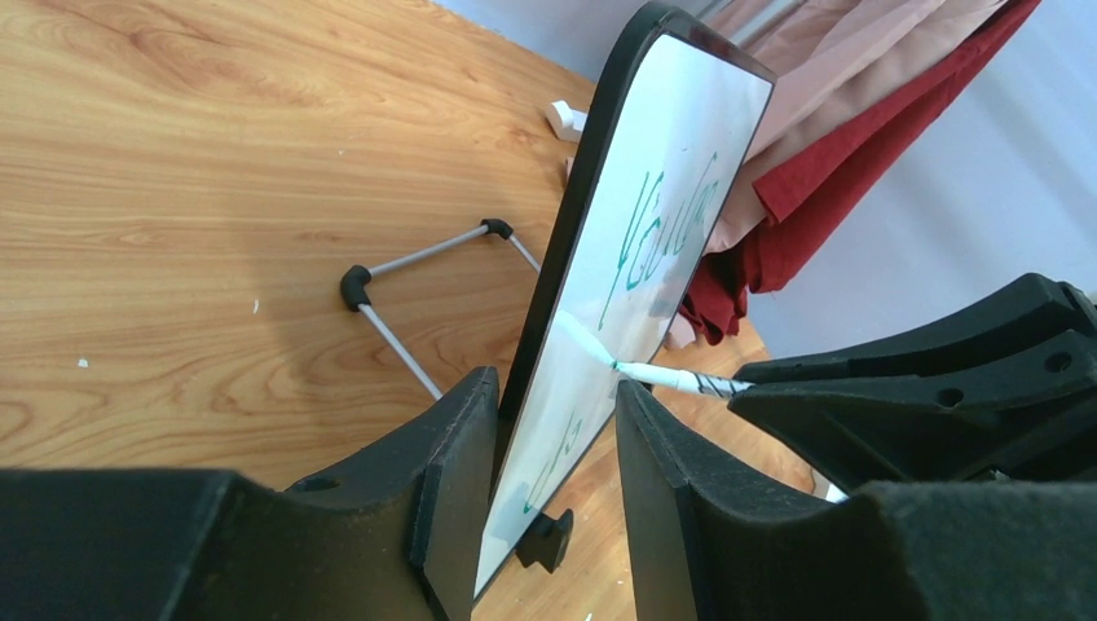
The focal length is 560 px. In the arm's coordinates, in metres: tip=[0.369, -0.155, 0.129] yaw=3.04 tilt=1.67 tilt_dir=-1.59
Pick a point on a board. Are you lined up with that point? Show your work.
Board: at (679, 102)
Going straight down, the gripper lands at: (546, 391)
Gap right in the picture: about -0.014 m (measured parallel to the ground, though from here the point appears right of the landing spot)
Gap up in the picture: about 0.052 m
Picture right, in the arm's axes = (cos(yaw), sin(yaw)) = (cos(3.04), sin(3.04)) = (-0.995, 0.101)
Picture up, in the arm's axes = (-sin(yaw), cos(yaw)) = (-0.101, -0.995)
Move = gap right * picture right + gap up * picture up = -0.014 * (-0.995, 0.101) + 0.052 * (-0.101, -0.995) = (0.009, -0.053) m
New position = tip + move = (0.369, -0.155) + (0.009, -0.053) = (0.378, -0.208) m
Distance to move = sqrt(0.009^2 + (-0.053)^2) = 0.054 m
Lined up (within 0.02 m)? 0.054 >= 0.02, so no
